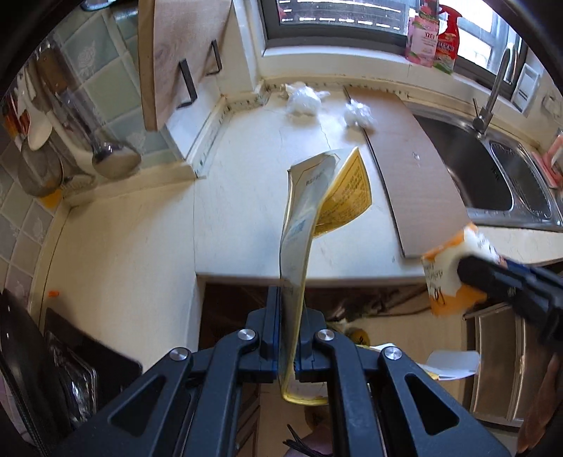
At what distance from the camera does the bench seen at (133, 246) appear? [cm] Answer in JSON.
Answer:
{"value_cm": 33.6}
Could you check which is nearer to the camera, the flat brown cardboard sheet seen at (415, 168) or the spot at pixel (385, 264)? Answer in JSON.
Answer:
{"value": "spot at pixel (385, 264)"}
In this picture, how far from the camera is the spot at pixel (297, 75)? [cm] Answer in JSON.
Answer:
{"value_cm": 49.5}
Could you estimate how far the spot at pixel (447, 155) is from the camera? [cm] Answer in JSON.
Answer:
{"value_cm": 53.0}
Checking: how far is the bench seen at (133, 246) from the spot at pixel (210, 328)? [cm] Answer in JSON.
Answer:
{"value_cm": 21.6}
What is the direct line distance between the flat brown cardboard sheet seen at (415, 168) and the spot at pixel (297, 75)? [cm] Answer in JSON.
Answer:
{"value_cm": 42.8}
